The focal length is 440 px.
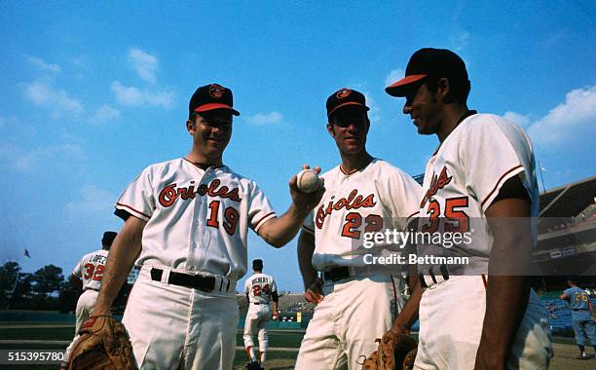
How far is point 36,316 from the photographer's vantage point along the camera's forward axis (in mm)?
32406

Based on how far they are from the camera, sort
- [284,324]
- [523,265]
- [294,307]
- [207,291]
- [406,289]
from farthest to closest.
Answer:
[294,307], [284,324], [406,289], [207,291], [523,265]

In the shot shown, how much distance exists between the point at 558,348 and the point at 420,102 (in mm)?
14529

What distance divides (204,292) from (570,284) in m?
13.2

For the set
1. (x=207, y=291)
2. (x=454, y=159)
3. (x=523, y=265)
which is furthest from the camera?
(x=207, y=291)

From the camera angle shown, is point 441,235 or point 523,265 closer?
point 523,265

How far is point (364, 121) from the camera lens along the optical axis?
378 centimetres

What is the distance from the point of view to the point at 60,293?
40125mm

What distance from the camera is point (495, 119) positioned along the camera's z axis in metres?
1.86

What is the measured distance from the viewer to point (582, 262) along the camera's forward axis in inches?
1207

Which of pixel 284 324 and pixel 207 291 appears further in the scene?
pixel 284 324

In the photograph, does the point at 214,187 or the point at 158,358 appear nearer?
the point at 158,358

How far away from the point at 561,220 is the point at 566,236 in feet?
8.68

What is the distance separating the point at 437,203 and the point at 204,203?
1.64 m

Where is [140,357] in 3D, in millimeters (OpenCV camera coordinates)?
(-908, 997, 2555)

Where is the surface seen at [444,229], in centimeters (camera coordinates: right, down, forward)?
(65, 20, 196)

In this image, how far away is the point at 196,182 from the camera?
10.2ft

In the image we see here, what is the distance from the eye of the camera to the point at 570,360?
10.4m

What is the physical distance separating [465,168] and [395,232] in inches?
65.9

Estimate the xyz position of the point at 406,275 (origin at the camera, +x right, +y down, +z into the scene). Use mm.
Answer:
(814, 675, 3318)

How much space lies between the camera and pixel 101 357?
92.9 inches

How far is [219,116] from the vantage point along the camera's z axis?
3.19 m

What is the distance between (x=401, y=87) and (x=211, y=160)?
1535mm
